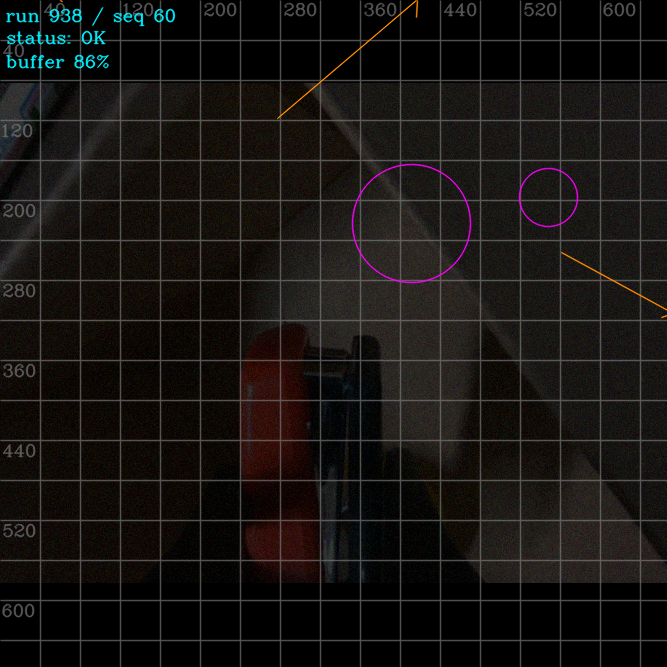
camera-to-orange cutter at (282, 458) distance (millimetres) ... 72
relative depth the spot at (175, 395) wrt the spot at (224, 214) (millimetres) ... 71
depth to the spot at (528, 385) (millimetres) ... 155
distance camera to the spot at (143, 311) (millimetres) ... 145
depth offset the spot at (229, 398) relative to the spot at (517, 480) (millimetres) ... 25
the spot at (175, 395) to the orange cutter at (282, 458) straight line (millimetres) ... 137
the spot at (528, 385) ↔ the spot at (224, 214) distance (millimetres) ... 112
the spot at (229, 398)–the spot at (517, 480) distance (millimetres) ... 114
